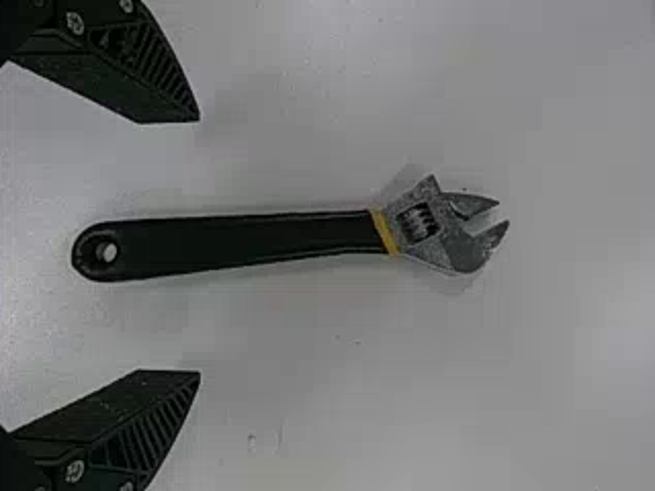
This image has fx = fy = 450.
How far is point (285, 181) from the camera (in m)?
0.209
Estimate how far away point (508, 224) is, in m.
0.217
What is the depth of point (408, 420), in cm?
20.8
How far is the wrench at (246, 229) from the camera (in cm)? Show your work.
Actual span ≈ 19.0 cm
Edges: (82, 233), (507, 223)
Span in pixels = √((507 − 82)² + (233 − 223)²) = 425 px
Distance = focal length × actual span ÷ span in pixels = 450 × 19.0 ÷ 425 = 20.1 cm
